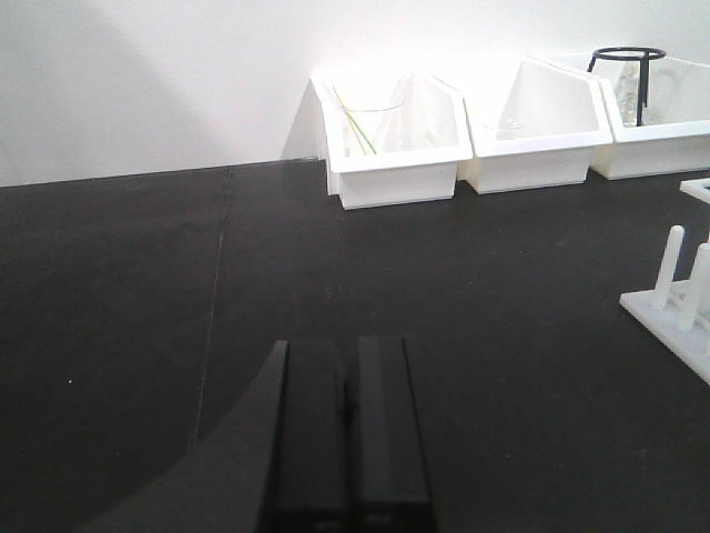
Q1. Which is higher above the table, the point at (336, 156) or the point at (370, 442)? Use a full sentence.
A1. The one that's higher is the point at (370, 442).

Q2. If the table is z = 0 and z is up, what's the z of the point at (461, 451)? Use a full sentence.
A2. Relative to the table, the height of the point at (461, 451) is 18.7 cm.

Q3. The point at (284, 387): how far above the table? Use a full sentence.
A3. The point at (284, 387) is 18.6 cm above the table.

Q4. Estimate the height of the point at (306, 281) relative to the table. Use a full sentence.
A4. The point at (306, 281) is 0.0 cm above the table.

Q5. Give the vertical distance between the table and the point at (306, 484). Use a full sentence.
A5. The point at (306, 484) is 18.7 cm above the table.

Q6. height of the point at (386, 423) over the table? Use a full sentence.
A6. Measured up from the table, the point at (386, 423) is at 18.8 cm.

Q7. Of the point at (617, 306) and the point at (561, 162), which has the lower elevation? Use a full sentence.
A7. The one that's lower is the point at (617, 306).

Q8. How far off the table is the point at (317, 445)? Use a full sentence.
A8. Measured up from the table, the point at (317, 445) is at 18.7 cm.

